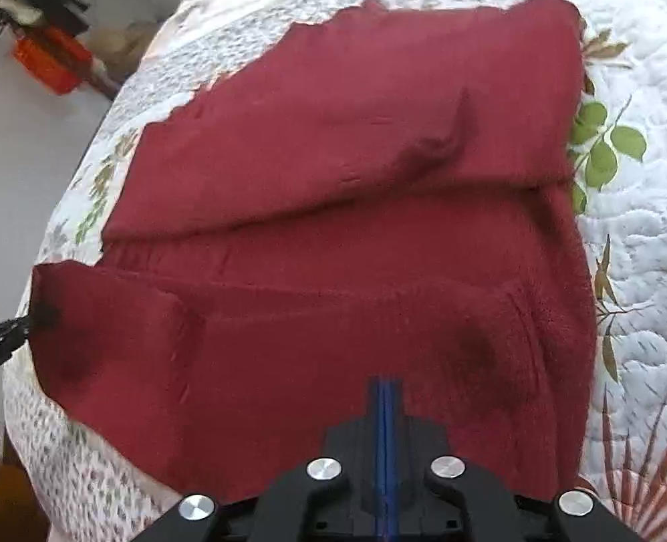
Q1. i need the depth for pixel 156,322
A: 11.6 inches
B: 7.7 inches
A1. A: 11.6 inches

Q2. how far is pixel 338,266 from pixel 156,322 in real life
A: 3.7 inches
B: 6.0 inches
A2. B: 6.0 inches

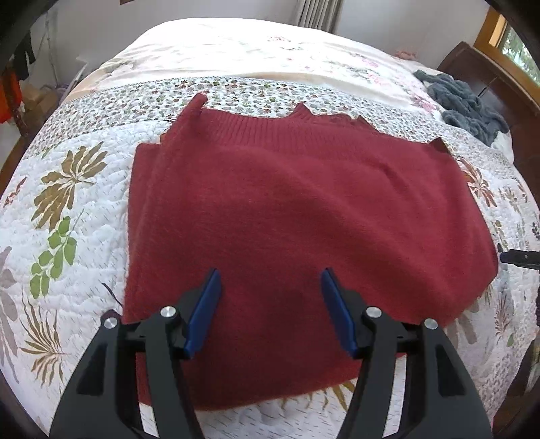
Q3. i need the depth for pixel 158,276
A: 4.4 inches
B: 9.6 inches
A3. A: 4.4 inches

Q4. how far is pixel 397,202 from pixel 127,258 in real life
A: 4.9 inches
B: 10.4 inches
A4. B: 10.4 inches

